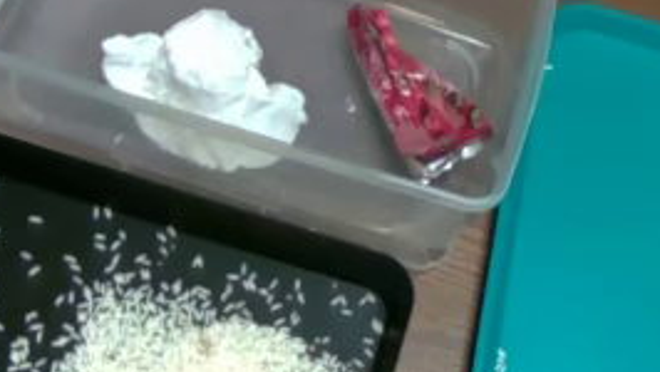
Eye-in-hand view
Find the distance between the spot at 157,254 and the camera. (Unit: cm) Use a full sentence.

The spot at 157,254 is at a depth of 48.9 centimetres.

Tell me which of the spot at 549,363 and the spot at 393,1 is more distant from the lens. Use a full sentence.

Of the spot at 549,363 and the spot at 393,1, the more remote from the camera is the spot at 393,1.

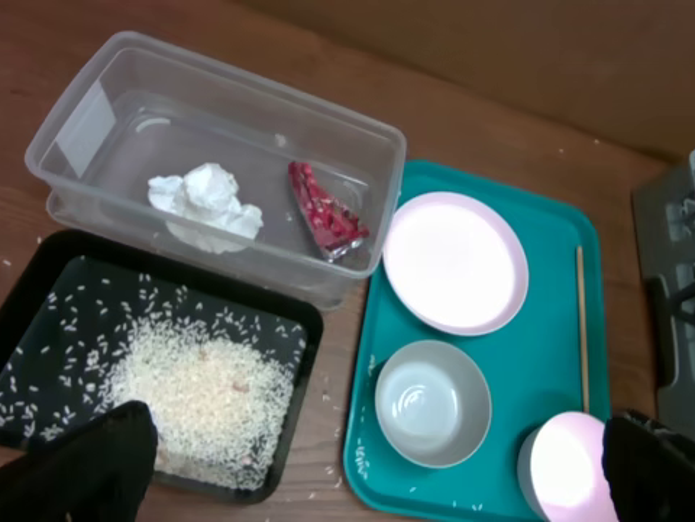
Find the distance between the spot at 271,163 and the camera. (Unit: cm) Use a full sentence.

The spot at 271,163 is at a depth of 56.9 centimetres.

Tell me which of the spot at 132,73 and the spot at 440,23 is more distant from the lens. Use a full sentence.

Of the spot at 132,73 and the spot at 440,23, the more remote from the camera is the spot at 440,23.

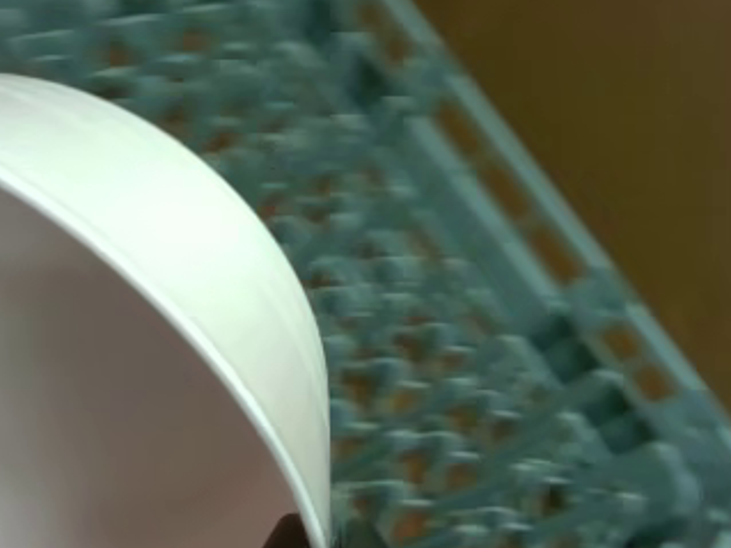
Find the distance between the spot at 677,79 and the camera. (Unit: cm) Use a full sentence.

The spot at 677,79 is at a depth of 49.2 centimetres.

Tell me which of the spot at 358,365 and the spot at 557,10 is more distant from the lens. Use a full sentence.

Of the spot at 358,365 and the spot at 557,10, the more remote from the camera is the spot at 557,10.

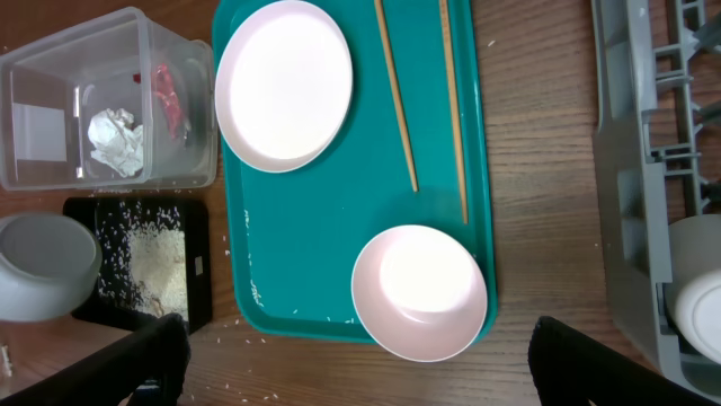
Find the distance between the spot at 629,42 and the camera. (Unit: cm) Use a full sentence.

The spot at 629,42 is at a depth of 20.0 centimetres.

Tell me which of the spot at 497,202 and the spot at 628,224 is more distant from the lens. Use a full sentence.

Of the spot at 497,202 and the spot at 628,224, the more remote from the camera is the spot at 497,202.

